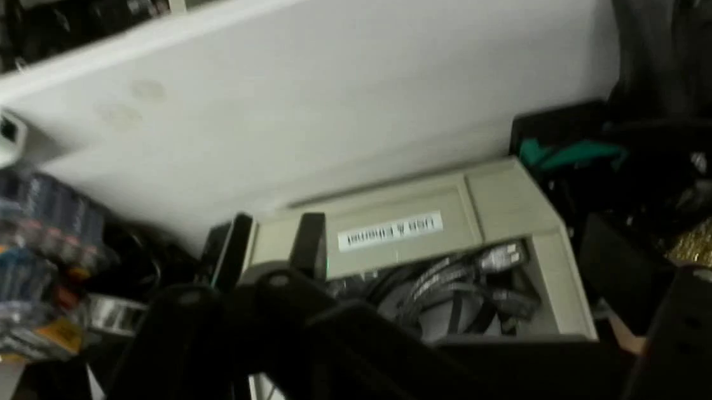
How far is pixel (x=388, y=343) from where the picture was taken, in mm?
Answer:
84 mm
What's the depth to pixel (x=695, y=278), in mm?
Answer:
110 mm
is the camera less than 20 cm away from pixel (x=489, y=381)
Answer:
Yes
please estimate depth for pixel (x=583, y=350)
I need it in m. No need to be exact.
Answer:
0.09 m
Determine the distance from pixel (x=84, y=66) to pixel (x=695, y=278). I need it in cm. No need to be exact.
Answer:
32 cm
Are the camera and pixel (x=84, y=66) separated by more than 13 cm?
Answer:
Yes
